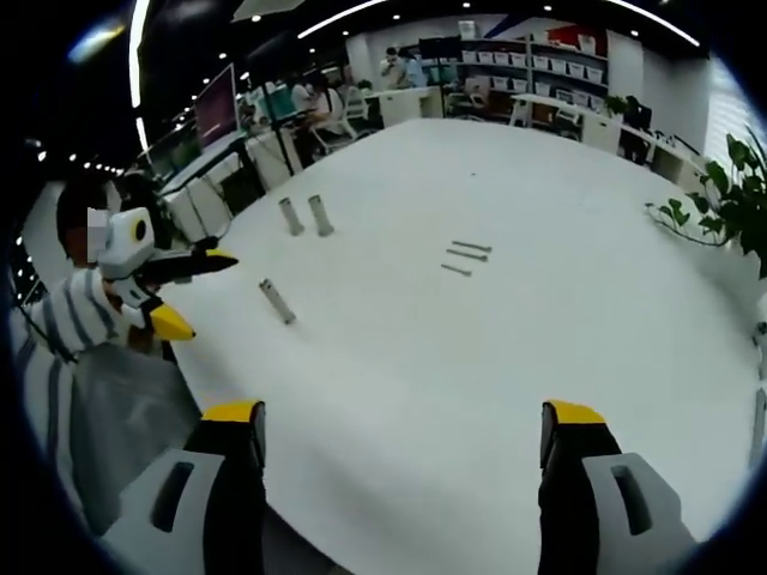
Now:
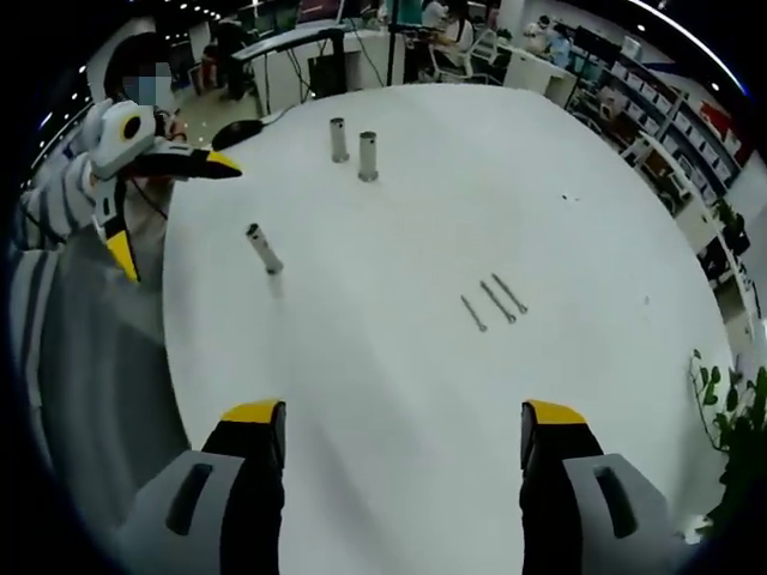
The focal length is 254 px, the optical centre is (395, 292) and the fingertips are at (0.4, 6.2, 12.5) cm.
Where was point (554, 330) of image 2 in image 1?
[519, 250]
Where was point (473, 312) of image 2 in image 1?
[454, 268]
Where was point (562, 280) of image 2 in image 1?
[505, 220]
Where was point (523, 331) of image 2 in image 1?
[497, 262]
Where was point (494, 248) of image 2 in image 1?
[443, 227]
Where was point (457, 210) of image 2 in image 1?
[402, 220]
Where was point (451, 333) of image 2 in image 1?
[447, 288]
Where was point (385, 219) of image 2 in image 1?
[355, 251]
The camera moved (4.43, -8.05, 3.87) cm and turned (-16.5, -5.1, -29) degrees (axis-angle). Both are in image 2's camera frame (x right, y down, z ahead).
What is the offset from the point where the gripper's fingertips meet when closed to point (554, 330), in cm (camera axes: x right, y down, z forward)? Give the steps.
Match in image 1: (519, 250)
Lens distortion: noticeable, but triangulation still works here
Corrected for the turn = (519, 250) rotated by (16.5, 5.1, 29) degrees = (580, 250)
Shift in y = 250 - 330 = -80 px
Pixels from centre = 250 - 292 = -42 px
Depth = (focal length * move down - pixels from centre * move ahead) / shift = (254 * (-8.05) - (-42) * 3.87) / (-80) = (-2044.7 - (-162.54)) / (-80) = -1882.16 / (-80) = 23.5 cm
Right of the camera: about 17.2 cm
Down from the camera: about 4.1 cm
From the fingertips = (right, down, depth) - fingertips = (17.2, 4.1, 23.5) - (0.4, 6.2, 12.5) = (16.8, -2.1, 11.0) cm
Between the fingers? no
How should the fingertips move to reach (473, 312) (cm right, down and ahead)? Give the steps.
Match in image 1: (454, 268)
Lens distortion: small
Corrected for the turn = (454, 268) rotated by (16.5, 5.1, 29) degrees = (505, 233)
Shift in y = 233 - 312 = -79 px
Pixels from centre = 233 - 292 = -59 px
Depth = (focal length * move down - pixels from centre * move ahead) / shift = (254 * (-8.05) - (-59) * 3.87) / (-79) = (-2044.7 - (-228.33)) / (-79) = -1816.37 / (-79) = 23.0 cm
Right of the camera: about 7.3 cm
Down from the camera: about 1.8 cm
From the fingertips = (right, down, depth) - fingertips = (7.3, 1.8, 23.0) - (0.4, 6.2, 12.5) = (6.9, -4.4, 10.5) cm
Between the fingers? no
